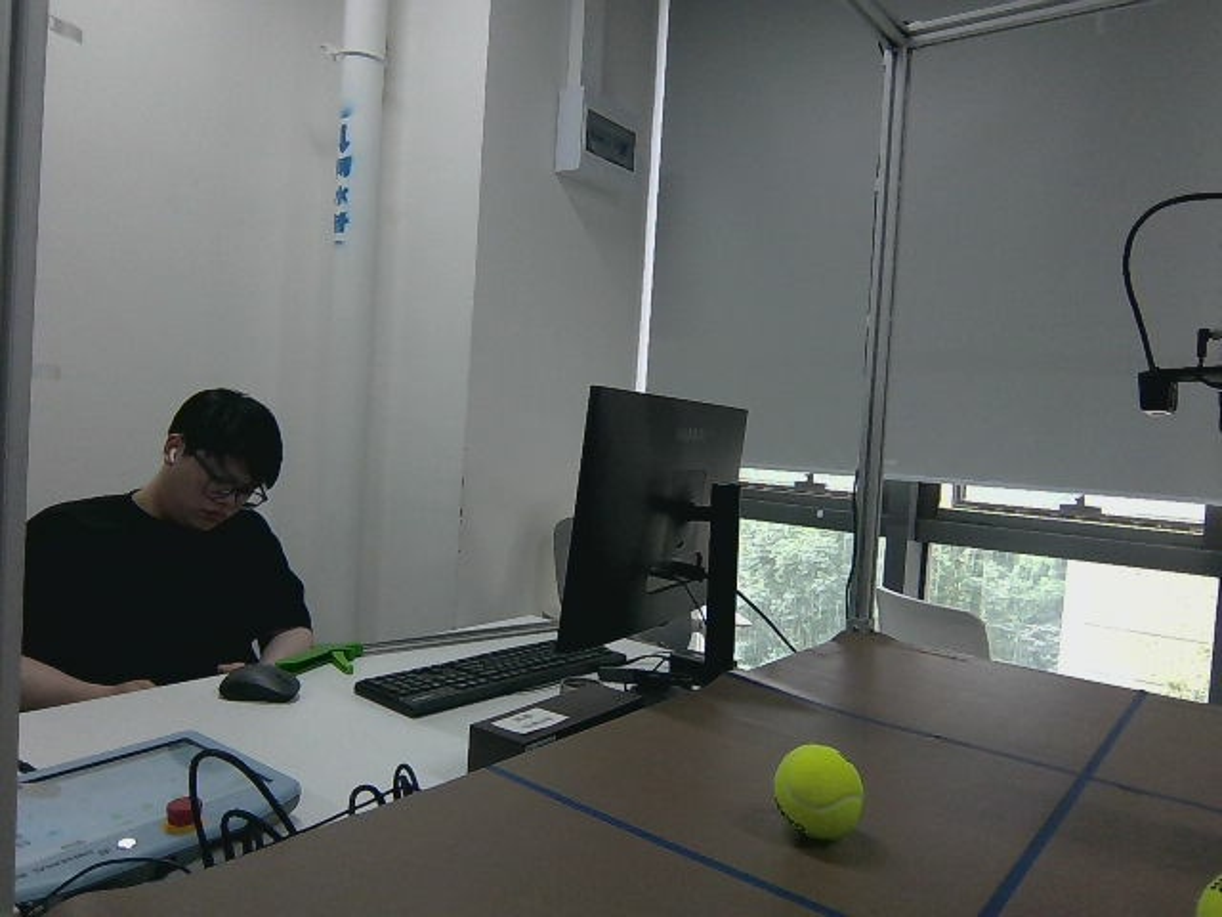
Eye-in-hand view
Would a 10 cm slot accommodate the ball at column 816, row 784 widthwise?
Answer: Yes
